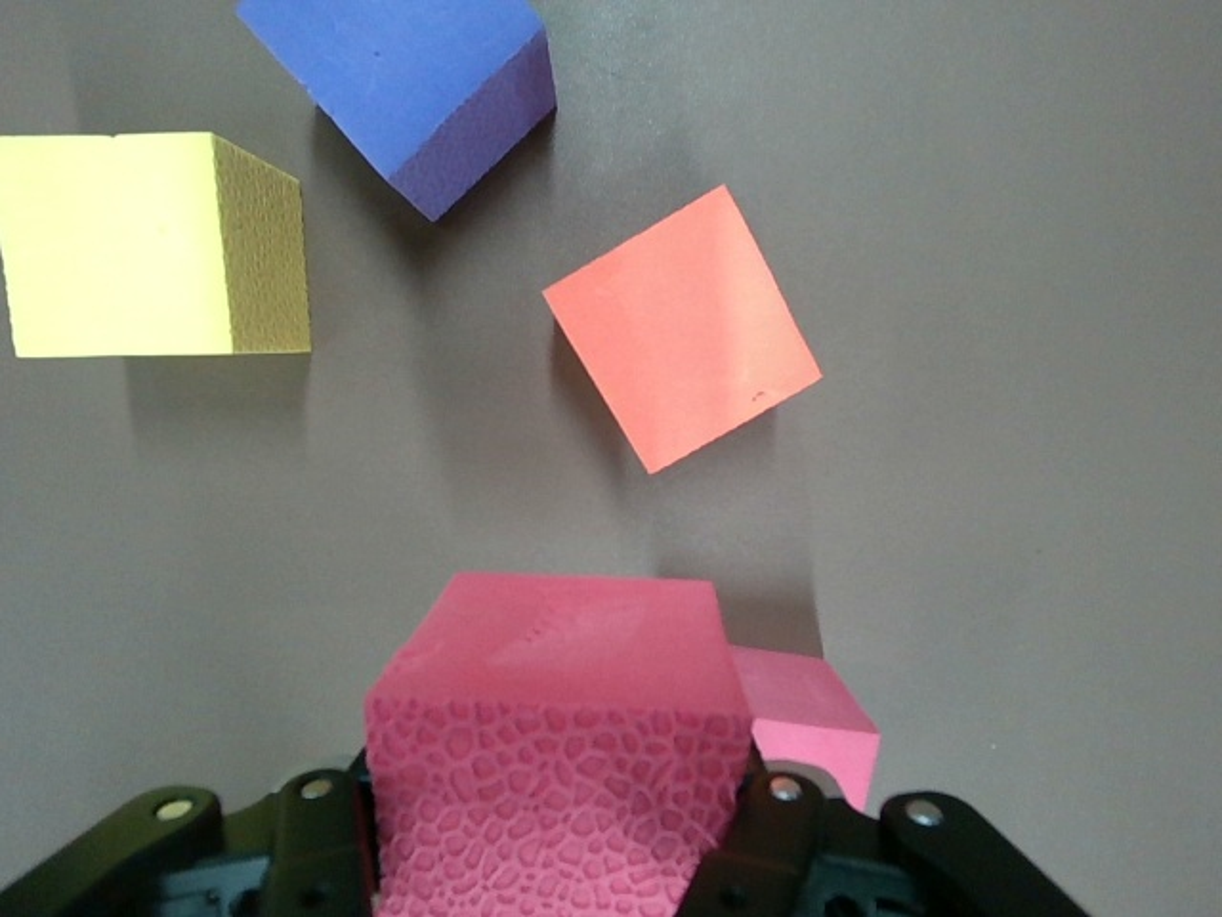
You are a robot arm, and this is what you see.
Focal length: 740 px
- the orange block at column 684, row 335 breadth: 0.059 m
